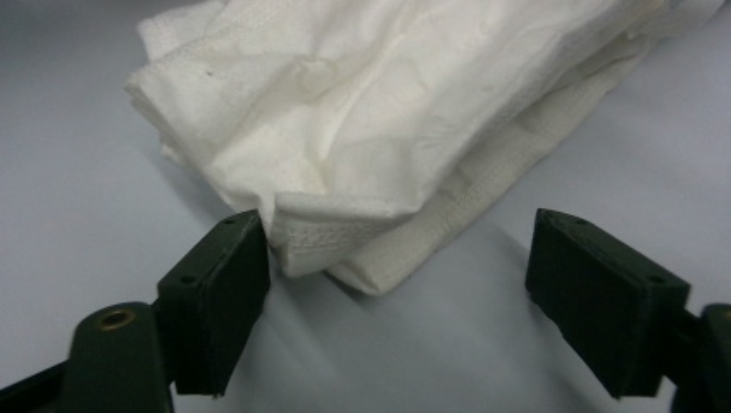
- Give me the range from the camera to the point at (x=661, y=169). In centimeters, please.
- 12 centimeters
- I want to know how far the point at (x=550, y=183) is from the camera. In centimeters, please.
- 12 centimeters
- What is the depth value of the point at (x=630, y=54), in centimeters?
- 14 centimeters
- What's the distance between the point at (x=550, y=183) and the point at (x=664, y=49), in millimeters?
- 84 millimeters
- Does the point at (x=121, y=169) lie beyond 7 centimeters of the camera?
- yep
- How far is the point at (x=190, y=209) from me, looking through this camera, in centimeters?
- 12 centimeters
